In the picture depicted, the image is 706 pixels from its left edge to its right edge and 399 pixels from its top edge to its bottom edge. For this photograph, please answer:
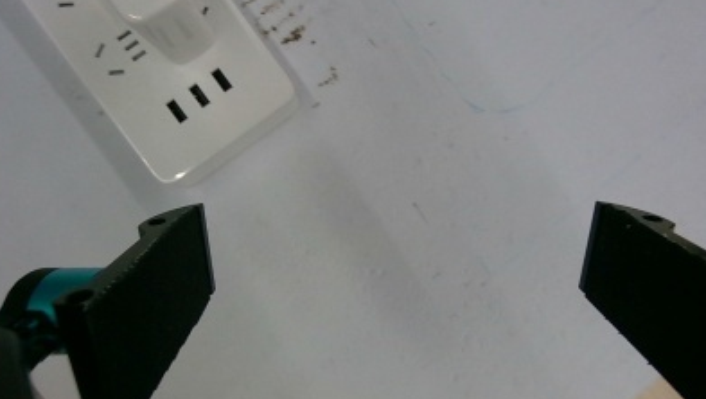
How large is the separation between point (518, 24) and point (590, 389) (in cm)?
23.6

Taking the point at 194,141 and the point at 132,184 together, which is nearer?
the point at 194,141

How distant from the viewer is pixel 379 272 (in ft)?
0.778

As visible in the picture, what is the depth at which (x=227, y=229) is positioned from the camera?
0.752ft

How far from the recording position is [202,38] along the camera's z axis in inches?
7.79

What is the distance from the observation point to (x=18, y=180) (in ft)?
0.723

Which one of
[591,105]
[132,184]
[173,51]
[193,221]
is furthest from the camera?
[591,105]

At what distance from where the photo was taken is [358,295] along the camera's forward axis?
9.29 inches

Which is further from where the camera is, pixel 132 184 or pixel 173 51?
pixel 132 184

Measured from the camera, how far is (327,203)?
234 mm

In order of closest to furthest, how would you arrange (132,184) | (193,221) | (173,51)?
(193,221)
(173,51)
(132,184)

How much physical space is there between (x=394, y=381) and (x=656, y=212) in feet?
0.661

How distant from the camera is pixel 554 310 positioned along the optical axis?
247 millimetres

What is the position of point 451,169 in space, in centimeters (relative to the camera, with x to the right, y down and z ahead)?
(6.1, -1.8, 24.1)

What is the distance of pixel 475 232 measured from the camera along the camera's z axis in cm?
24.2

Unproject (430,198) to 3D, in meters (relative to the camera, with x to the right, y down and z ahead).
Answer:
(0.047, -0.001, 0.240)

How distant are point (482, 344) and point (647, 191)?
14.7 cm

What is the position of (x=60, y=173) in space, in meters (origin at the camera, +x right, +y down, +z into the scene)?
(-0.168, -0.015, 0.222)

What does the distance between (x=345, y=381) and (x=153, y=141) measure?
17.4 centimetres

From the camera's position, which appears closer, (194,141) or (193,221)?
(193,221)

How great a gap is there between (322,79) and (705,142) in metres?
0.255

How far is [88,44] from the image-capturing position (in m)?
0.195

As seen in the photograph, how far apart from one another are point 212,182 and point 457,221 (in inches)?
5.86
